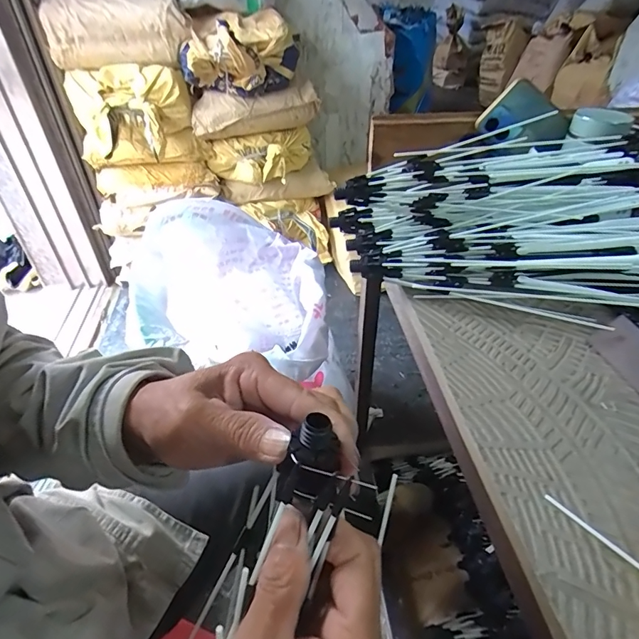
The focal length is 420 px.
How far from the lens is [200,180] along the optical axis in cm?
161.6

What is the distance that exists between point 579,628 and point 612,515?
0.07 meters

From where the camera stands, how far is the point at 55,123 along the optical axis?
1.42 meters

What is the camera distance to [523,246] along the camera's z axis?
38.0 centimetres

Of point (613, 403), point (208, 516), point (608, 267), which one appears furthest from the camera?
point (208, 516)

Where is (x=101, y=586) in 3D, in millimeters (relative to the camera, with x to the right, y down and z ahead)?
(-172, 211, 340)

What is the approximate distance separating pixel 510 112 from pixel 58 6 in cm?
143.5

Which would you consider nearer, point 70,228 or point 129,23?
point 129,23

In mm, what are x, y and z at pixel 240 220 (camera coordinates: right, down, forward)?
(-168, -211, 893)

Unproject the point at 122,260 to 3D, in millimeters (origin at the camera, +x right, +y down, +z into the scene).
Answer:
(-815, -244, 1747)

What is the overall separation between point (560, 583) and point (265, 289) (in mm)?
920

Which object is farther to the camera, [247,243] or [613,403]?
[247,243]

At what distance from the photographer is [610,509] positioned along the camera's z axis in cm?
25.3

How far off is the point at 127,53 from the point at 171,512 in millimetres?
1469

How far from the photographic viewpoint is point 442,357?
1.139 feet

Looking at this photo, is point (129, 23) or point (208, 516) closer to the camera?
point (208, 516)

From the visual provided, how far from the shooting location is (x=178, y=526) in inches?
17.36

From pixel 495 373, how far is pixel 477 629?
606mm

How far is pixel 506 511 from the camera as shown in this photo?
0.26 metres

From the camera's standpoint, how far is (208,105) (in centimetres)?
146.8

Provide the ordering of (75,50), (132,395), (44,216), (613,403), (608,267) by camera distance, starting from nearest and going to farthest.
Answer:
(132,395)
(613,403)
(608,267)
(75,50)
(44,216)

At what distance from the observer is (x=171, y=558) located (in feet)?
1.38

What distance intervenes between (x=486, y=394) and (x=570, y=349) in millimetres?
103
